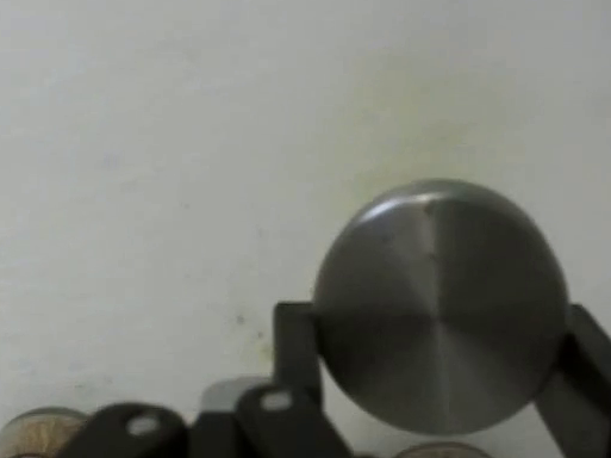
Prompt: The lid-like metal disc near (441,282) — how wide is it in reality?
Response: Best guess: 4.4 cm.

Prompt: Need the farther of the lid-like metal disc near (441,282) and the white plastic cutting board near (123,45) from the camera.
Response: The white plastic cutting board is the farther one.

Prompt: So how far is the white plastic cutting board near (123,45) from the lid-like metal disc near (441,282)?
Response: Close to 11.8 cm.

